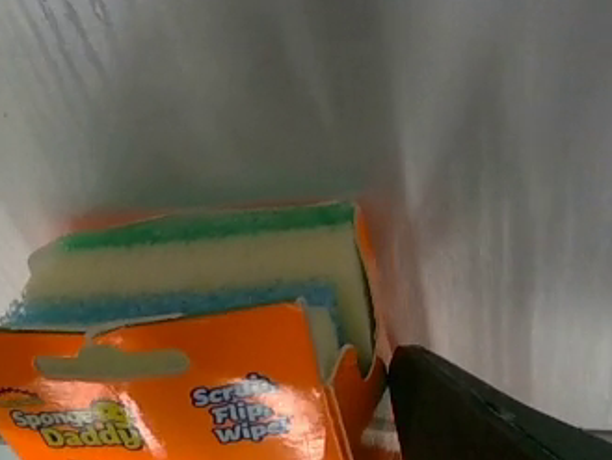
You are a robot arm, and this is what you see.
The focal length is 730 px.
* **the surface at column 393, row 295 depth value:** 6 inches
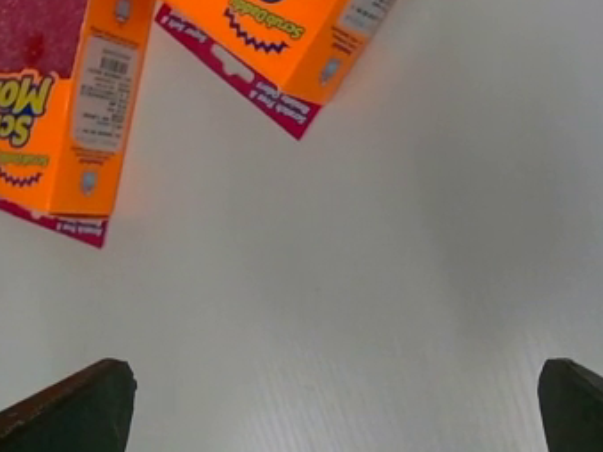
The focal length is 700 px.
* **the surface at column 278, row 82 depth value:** 11 inches
